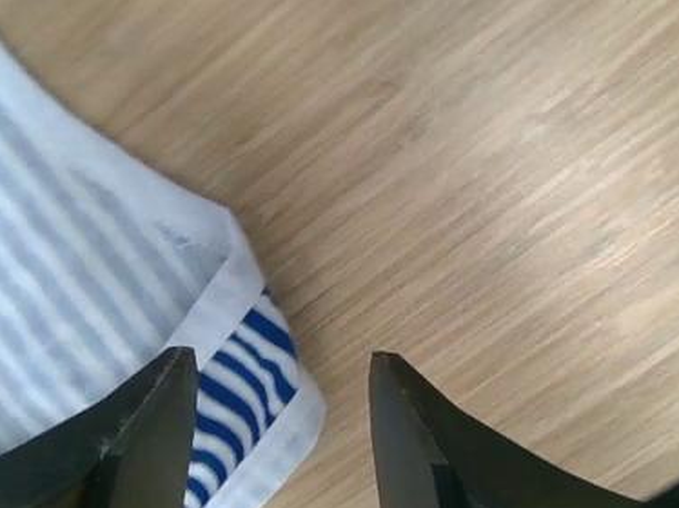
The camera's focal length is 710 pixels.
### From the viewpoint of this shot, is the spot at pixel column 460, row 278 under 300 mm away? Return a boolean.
true

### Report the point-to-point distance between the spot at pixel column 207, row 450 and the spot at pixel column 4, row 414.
~61 mm

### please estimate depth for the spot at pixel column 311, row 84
~180 mm

